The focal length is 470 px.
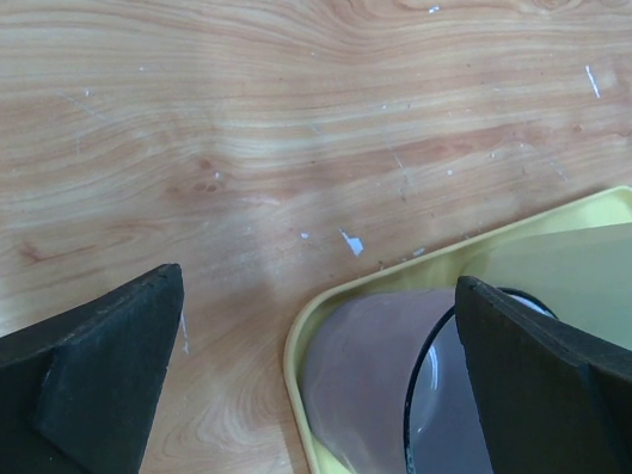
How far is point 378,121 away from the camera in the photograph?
0.257 metres

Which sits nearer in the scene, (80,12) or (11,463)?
(11,463)

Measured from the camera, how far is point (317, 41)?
0.801ft

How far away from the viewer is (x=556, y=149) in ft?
1.060

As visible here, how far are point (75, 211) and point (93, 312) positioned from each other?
0.100 meters

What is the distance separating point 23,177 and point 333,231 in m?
0.138

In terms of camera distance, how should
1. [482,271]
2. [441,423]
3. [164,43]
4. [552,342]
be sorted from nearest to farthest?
[552,342] < [164,43] < [441,423] < [482,271]

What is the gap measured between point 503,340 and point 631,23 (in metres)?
0.409

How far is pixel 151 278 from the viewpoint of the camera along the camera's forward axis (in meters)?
0.130

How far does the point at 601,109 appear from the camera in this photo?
0.352 m

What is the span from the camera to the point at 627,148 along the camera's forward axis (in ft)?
1.189

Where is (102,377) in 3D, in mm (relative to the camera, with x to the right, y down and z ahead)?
(-44, 29, 97)

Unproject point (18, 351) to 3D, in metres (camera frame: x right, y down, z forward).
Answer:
(-0.050, 0.019, 0.079)

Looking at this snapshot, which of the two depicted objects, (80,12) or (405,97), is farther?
(405,97)

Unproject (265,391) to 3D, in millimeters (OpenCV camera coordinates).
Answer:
(-23, 70, 215)

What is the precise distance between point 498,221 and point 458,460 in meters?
0.147

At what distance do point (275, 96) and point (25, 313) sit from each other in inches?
5.67

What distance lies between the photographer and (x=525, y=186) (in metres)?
0.305

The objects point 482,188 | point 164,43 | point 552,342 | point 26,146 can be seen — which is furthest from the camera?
point 482,188

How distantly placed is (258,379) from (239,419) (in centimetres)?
1.9

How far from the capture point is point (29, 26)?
0.184 meters

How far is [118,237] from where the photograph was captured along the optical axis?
0.193 m
